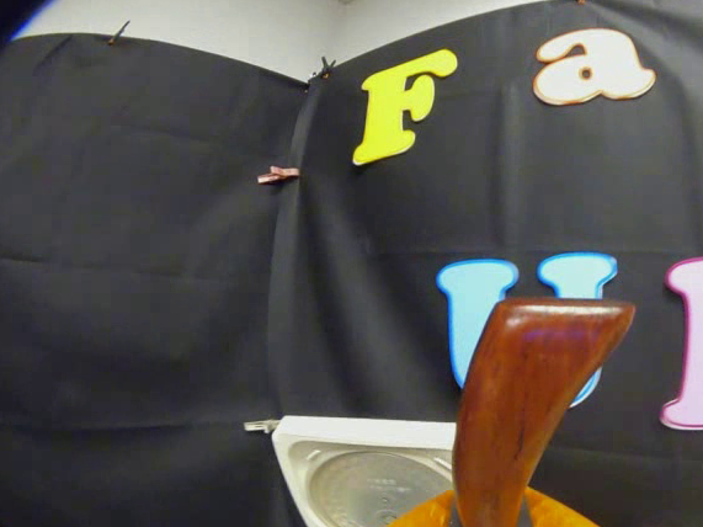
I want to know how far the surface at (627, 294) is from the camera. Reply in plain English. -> From where the picture was taken, the surface at (627, 294) is about 0.503 m away.
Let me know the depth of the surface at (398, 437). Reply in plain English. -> The z-distance from the camera to the surface at (398, 437) is 0.339 m.
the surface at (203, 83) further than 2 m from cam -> no
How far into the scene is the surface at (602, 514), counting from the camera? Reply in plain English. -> The photo places the surface at (602, 514) at a depth of 0.446 m.
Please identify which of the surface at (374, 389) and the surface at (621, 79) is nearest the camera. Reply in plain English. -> Of the two, the surface at (374, 389) and the surface at (621, 79), the one nearest the camera is the surface at (621, 79).
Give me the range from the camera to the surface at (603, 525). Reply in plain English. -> The depth of the surface at (603, 525) is 0.438 m.
